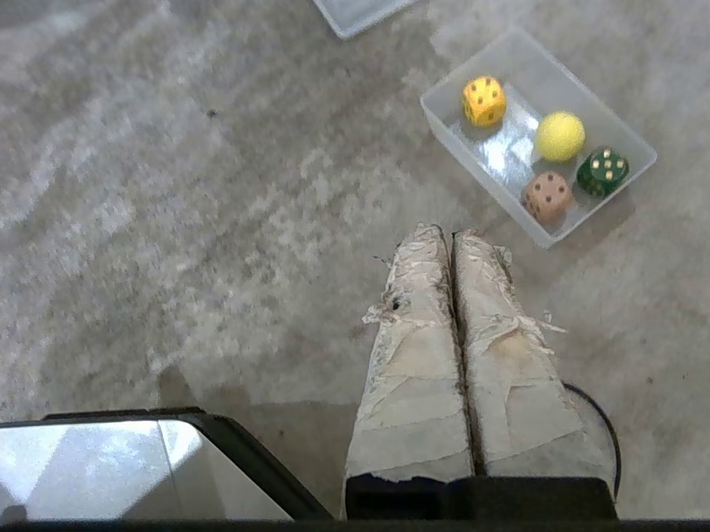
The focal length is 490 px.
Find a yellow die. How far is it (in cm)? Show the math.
Location: (484, 101)
Edges: (484, 75), (484, 128)
Size in pixels = 128 - 75 = 53 px
Real size ≈ 7.2 cm
Depth = focal length * real size / size in pixels = 490 * 7.2 / 53 = 66.6 cm
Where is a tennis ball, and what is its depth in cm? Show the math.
Location: (559, 136)
Edges: (556, 162), (564, 111)
Size in pixels = sqrt((564 - 556)^2 + (162 - 111)^2) = 52 px
Real size ≈ 6.7 cm
Depth = focal length * real size / size in pixels = 490 * 6.7 / 52 = 63.1 cm
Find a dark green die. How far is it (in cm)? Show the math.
Location: (603, 172)
Edges: (585, 159), (619, 185)
Size in pixels = sqrt((619 - 585)^2 + (185 - 159)^2) = 43 px
Real size ≈ 5.6 cm
Depth = focal length * real size / size in pixels = 490 * 5.6 / 43 = 63.8 cm
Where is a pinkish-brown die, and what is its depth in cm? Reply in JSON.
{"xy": [546, 197], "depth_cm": 63.1}
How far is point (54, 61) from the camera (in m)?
0.821
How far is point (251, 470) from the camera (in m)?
0.410
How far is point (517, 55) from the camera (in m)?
0.689
